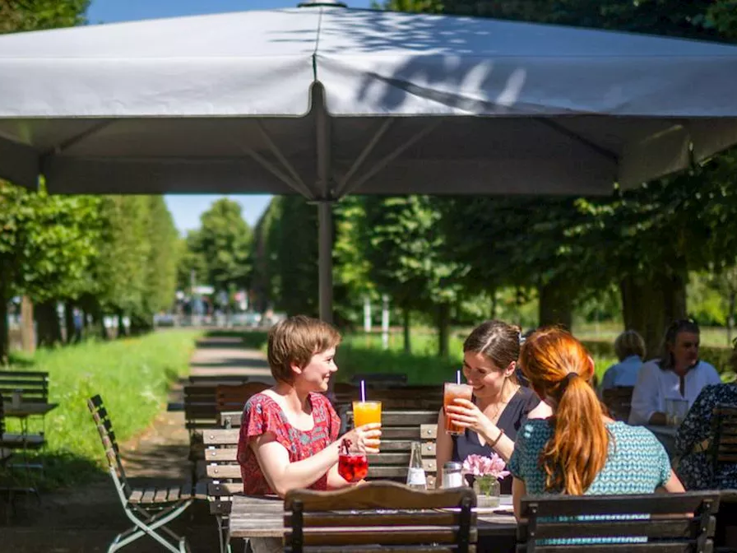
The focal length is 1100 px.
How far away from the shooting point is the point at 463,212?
18.6 metres

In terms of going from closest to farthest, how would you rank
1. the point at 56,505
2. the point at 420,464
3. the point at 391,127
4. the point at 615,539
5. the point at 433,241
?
the point at 615,539 < the point at 420,464 < the point at 391,127 < the point at 56,505 < the point at 433,241

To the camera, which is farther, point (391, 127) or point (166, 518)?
point (391, 127)

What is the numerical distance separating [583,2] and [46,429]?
8895mm

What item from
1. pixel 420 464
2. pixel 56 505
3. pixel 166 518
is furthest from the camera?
pixel 56 505

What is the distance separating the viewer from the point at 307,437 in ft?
14.3

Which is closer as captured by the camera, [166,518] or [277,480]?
[277,480]

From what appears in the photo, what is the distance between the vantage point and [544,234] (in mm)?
16465

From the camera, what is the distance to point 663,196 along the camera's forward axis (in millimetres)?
14514

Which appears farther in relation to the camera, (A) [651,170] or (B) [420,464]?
(A) [651,170]

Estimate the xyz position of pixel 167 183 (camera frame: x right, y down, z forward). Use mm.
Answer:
(-1624, -747, 8843)

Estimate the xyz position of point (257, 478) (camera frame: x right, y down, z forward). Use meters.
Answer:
(-0.45, 0.81, 4.42)

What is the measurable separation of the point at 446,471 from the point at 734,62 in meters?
2.34

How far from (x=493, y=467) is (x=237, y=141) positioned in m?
3.78

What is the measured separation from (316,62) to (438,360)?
22.1m

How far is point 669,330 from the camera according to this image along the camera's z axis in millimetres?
7663

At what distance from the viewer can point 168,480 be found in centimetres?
1094

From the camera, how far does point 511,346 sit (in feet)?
15.2

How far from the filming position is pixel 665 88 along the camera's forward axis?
16.4 ft

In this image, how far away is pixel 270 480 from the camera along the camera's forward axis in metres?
4.15

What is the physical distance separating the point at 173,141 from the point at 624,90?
14.1 ft

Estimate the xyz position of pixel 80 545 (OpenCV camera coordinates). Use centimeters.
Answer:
(-198, 184, 750)

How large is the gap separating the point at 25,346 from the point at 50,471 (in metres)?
22.5
